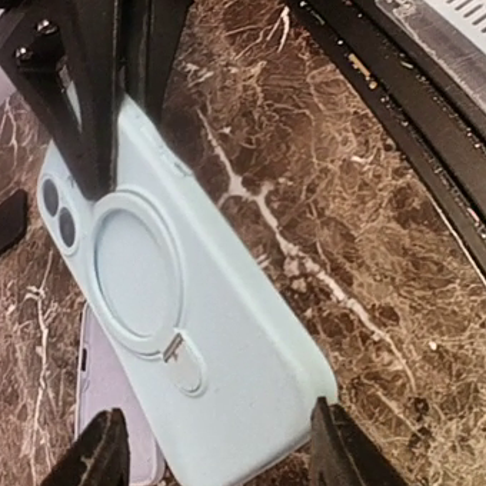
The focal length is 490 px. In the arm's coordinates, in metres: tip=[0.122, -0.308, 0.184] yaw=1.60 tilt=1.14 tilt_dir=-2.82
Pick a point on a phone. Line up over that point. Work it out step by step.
Phone: pixel (227, 372)
Where the gripper would land: (277, 437)
Error right in the image ≈ -0.011 m
Error up in the image ≈ 0.018 m
Image right, in the arm's axes = (cos(yaw), sin(yaw)) = (cos(1.60), sin(1.60)) = (-0.029, 1.000)
Image up, in the arm's axes = (-sin(yaw), cos(yaw)) = (-1.000, -0.029)
Move = error right × image right + error up × image up = -0.011 × (-0.029, 1.000) + 0.018 × (-1.000, -0.029) = (-0.018, -0.012) m
Goal = tip + move = (0.122, -0.308) + (-0.018, -0.012) = (0.104, -0.320) m
Length of the move = √((-0.018)² + (-0.012)²) = 0.022 m
Lined up before moving (within 0.02 m)? 0.022 ≥ 0.02, so no
